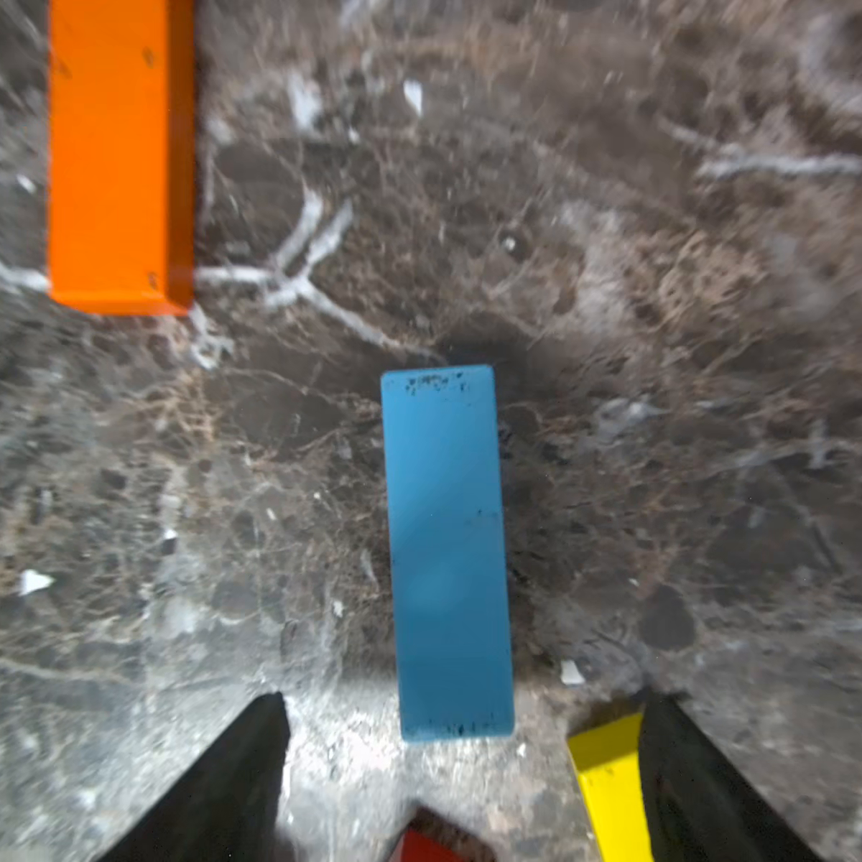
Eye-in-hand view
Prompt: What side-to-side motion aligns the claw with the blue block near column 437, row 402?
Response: 0.6 cm to the left.

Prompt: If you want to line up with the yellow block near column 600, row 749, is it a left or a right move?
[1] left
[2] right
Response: 2

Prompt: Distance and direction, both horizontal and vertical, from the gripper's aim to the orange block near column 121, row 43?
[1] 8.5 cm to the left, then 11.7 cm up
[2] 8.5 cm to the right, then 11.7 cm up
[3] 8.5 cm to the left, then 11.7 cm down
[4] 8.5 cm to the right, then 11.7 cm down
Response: 1

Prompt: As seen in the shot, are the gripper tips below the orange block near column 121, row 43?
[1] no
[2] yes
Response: 2

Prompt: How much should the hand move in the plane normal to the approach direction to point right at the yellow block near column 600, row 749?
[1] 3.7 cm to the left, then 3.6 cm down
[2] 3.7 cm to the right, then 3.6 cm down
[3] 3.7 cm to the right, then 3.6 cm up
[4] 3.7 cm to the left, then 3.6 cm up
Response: 2

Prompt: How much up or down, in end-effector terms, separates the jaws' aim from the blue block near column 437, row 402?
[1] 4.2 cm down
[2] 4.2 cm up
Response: 2

